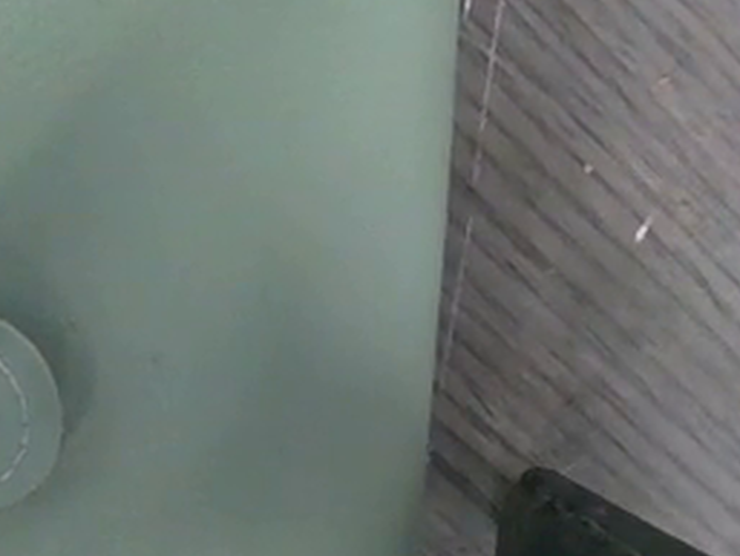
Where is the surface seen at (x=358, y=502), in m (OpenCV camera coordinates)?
(-0.002, 0.023, 0.128)

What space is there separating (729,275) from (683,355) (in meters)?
0.010

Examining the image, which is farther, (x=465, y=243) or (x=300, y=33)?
(x=465, y=243)

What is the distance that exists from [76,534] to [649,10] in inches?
3.13

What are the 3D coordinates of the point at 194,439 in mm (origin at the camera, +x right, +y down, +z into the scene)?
(-18, 16, 123)

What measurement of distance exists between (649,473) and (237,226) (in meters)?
0.066

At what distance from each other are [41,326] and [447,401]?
0.171 ft

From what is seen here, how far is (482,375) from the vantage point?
14.8cm

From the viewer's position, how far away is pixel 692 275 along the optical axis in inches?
5.74

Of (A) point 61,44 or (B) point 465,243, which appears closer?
(A) point 61,44

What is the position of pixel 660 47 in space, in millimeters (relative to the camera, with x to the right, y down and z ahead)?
(29, -24, 137)

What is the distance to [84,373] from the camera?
0.119 meters

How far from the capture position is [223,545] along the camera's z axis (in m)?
0.127

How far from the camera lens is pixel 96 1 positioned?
107 millimetres

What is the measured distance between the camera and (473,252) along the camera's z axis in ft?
0.469

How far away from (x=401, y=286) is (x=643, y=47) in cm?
3.8

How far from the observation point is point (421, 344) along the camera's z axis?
0.413ft

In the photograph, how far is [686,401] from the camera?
15.1 centimetres

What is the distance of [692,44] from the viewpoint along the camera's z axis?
5.39 inches
